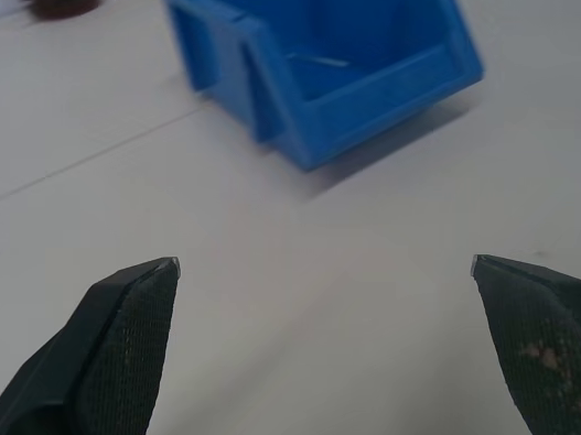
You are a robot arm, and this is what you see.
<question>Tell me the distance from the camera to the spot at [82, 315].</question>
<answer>0.069 m.</answer>
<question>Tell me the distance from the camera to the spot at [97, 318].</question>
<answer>0.068 m.</answer>
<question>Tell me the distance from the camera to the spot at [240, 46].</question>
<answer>0.206 m.</answer>
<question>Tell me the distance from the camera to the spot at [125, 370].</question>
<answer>0.070 m.</answer>
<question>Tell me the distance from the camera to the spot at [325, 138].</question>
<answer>0.203 m.</answer>
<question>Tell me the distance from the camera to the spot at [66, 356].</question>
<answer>0.061 m.</answer>
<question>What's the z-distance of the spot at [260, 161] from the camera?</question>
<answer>0.252 m.</answer>
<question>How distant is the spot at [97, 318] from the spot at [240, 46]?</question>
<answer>0.168 m.</answer>
